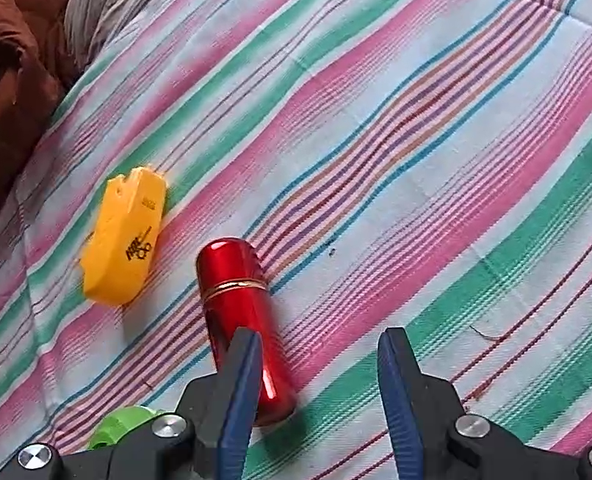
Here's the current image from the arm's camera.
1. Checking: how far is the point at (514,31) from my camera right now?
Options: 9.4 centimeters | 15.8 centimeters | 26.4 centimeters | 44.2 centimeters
15.8 centimeters
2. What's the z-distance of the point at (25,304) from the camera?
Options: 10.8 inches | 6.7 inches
10.8 inches
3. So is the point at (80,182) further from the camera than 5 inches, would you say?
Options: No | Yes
Yes
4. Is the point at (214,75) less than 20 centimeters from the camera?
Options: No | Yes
No
